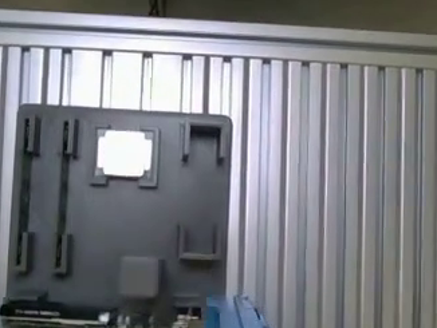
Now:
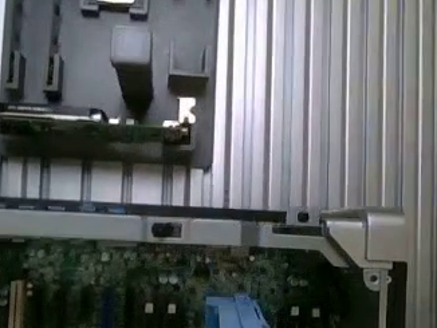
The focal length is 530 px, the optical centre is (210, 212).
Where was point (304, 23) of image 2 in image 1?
[319, 184]
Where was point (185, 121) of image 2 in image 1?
[195, 311]
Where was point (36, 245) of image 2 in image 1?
out of view
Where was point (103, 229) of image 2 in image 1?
out of view
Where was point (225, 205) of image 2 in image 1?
out of view
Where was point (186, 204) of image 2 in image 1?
out of view
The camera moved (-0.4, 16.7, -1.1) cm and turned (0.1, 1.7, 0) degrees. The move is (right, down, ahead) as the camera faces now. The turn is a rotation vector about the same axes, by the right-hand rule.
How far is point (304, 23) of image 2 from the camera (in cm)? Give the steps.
In image 1: (319, 184)
Lens distortion: small
Corrected for the turn = (319, 184) rotated by (-0.1, -1.7, 0) degrees = (303, 185)
Shift in y = 185 - 23 = 162 px
Pixels from centre = 185 - 212 = -27 px
Depth = (focal length * move down - pixels from centre * move ahead) / shift = (530 * 16.7 - (-27) * (-1.1)) / 162 = (8851 - 29.7) / 162 = 8821.3 / 162 = 54.5 cm
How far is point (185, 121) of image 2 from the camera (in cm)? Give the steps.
In image 1: (195, 311)
Lens distortion: small
Corrected for the turn = (195, 311) rotated by (-0.1, -1.7, 0) degrees = (179, 312)
Shift in y = 312 - 121 = 191 px
Pixels from centre = 312 - 212 = 100 px
Depth = (focal length * move down - pixels from centre * move ahead) / shift = (530 * 16.7 - 100 * (-1.1)) / 191 = (8851 - (-110)) / 191 = 8961 / 191 = 46.9 cm
